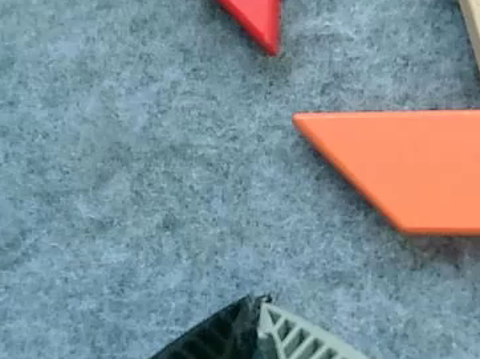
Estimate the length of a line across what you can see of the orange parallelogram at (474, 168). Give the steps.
Actual size ≈ 2.5 cm
Edge pixels: (473, 233), (475, 111)
Size in the image = √((475 - 473)² + (233 - 111)²) = 122 px
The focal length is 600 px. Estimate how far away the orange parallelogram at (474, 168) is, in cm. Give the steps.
Distance = focal length × actual size / size in the image = 600 × 2.5 / 122 = 12.3 cm
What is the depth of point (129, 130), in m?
0.142
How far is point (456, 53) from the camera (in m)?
0.131
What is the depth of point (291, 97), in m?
0.136
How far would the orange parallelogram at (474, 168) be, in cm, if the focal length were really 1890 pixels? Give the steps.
Distance = focal length × actual size / size in the image = 1890 × 2.5 / 122 = 38.7 cm
